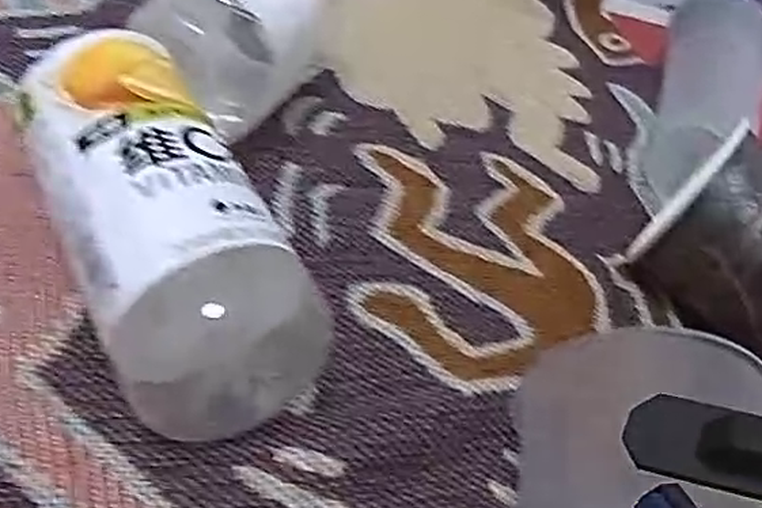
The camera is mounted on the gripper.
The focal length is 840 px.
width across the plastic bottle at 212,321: 5.6 cm
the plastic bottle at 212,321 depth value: 22.0 cm
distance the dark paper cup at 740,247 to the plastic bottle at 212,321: 23.3 cm
